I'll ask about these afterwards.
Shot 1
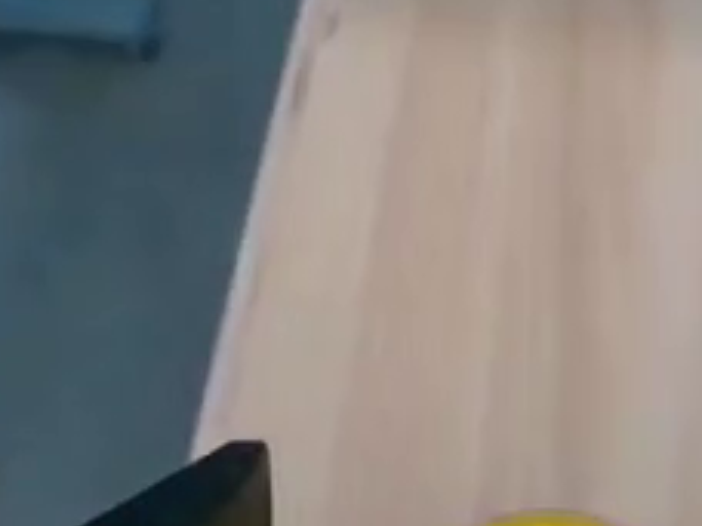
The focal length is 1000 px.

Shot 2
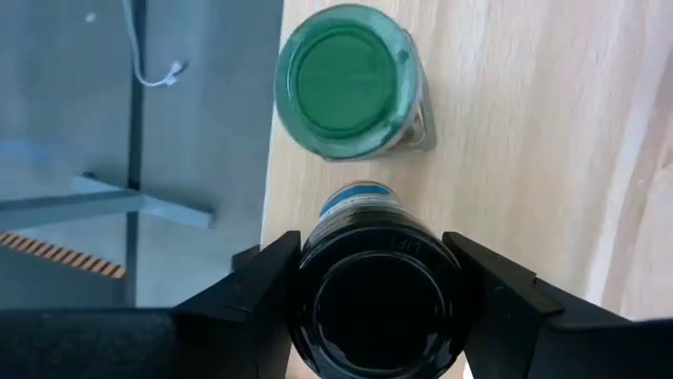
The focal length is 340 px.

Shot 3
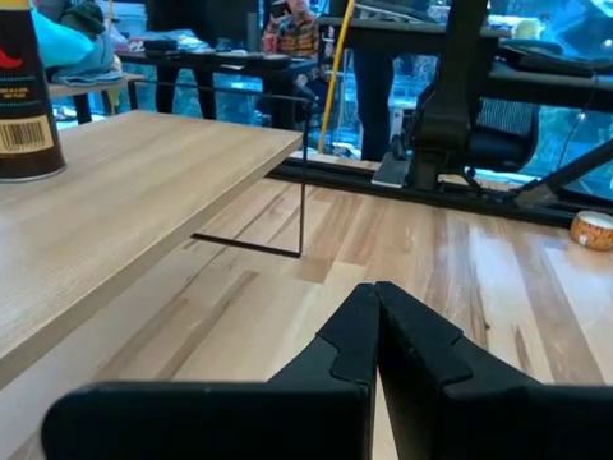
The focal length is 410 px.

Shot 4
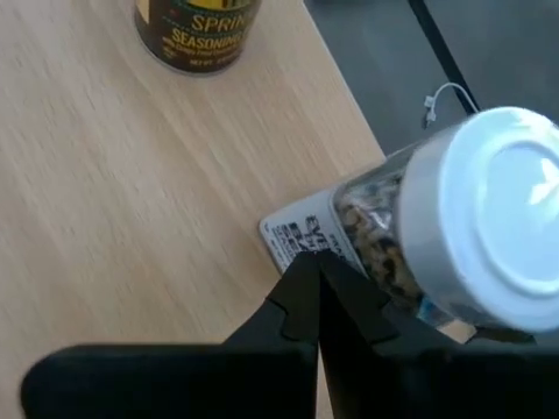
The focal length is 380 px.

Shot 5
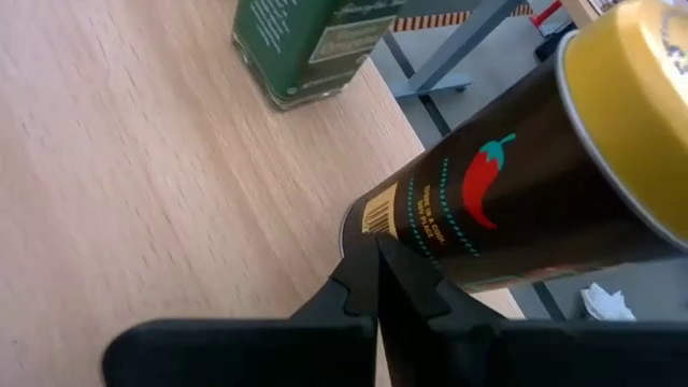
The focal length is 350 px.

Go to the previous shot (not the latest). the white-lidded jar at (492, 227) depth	67 millimeters.
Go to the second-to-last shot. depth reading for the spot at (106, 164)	146 millimeters.
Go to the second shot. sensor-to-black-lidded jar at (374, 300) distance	77 millimeters.
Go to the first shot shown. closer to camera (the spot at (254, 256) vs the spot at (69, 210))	The spot at (254, 256).
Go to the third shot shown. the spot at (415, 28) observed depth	953 millimeters.
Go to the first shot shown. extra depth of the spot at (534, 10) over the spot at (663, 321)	46 millimeters.
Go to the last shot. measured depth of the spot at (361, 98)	167 millimeters.
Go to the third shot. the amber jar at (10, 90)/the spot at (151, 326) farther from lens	The spot at (151, 326).
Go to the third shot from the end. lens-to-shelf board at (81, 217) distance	224 millimeters.
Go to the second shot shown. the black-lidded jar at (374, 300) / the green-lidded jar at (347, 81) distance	56 millimeters.
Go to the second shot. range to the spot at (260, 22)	1150 millimeters.
